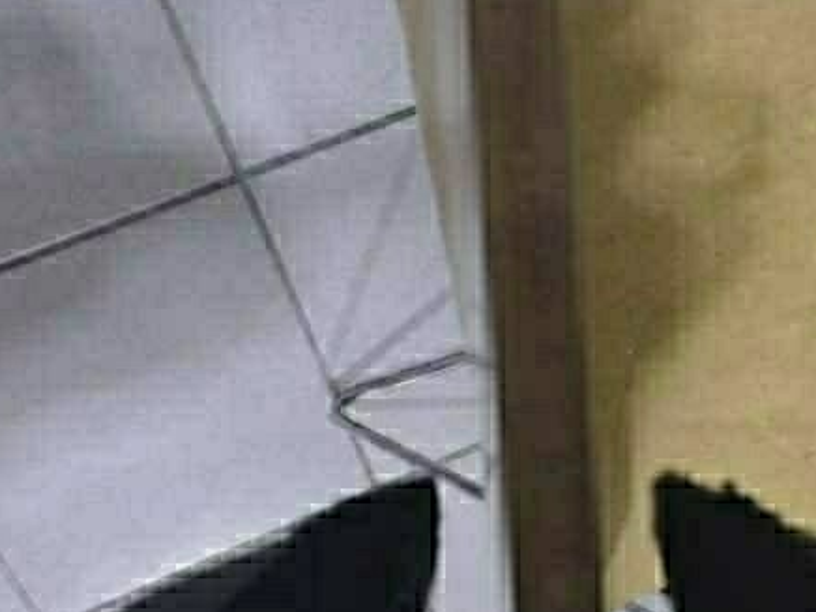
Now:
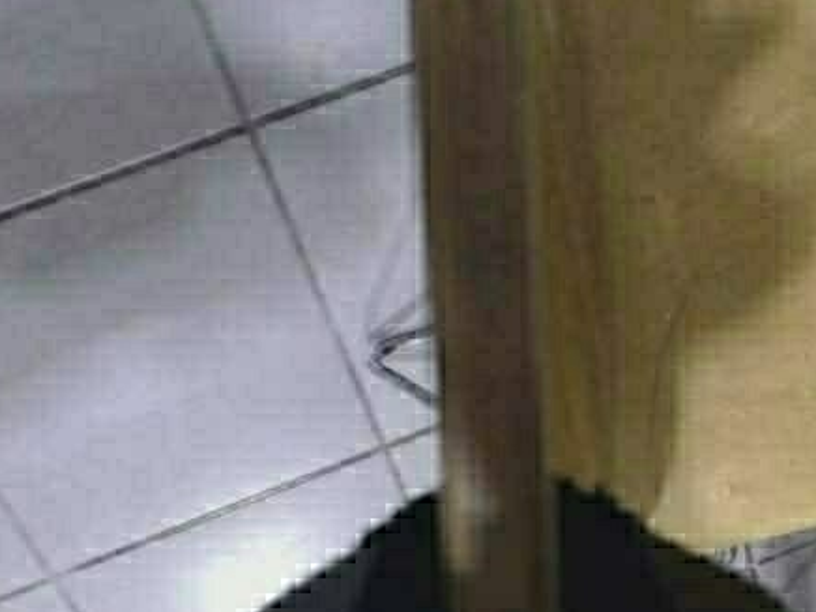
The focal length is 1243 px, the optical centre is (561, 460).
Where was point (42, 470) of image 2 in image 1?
[36, 522]
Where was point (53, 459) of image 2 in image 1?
[47, 510]
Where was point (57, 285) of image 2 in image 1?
[51, 336]
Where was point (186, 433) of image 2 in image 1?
[180, 480]
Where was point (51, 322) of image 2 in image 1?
[45, 373]
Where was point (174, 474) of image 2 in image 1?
[169, 521]
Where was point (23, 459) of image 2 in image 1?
[17, 511]
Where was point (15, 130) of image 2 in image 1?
[11, 183]
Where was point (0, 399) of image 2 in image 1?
out of view
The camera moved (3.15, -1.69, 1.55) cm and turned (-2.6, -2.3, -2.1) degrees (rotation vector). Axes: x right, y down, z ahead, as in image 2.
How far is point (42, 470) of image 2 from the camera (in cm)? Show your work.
Match in image 1: (36, 522)
Lens distortion: small
Corrected for the turn = (36, 522) rotated by (2.6, 2.3, 2.1) degrees = (93, 447)
Parallax in x = 93 - 42 = 51 px
Pixels from centre = 93 - 561 = -468 px
Depth = (focal length * move right - pixels from centre * move ahead) / parallax = (1243 * 3.15 - (-468) * 1.55) / 51 = (3915.45 - (-725.4)) / 51 = 4640.85 / 51 = 91.0 cm
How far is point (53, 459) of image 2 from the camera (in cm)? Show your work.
Match in image 1: (47, 510)
Lens distortion: small
Corrected for the turn = (47, 510) rotated by (2.6, 2.3, 2.1) degrees = (104, 436)
Parallax in x = 104 - 53 = 51 px
Pixels from centre = 104 - 561 = -457 px
Depth = (focal length * move right - pixels from centre * move ahead) / parallax = (1243 * 3.15 - (-457) * 1.55) / 51 = (3915.45 - (-708.35)) / 51 = 4623.8 / 51 = 90.7 cm
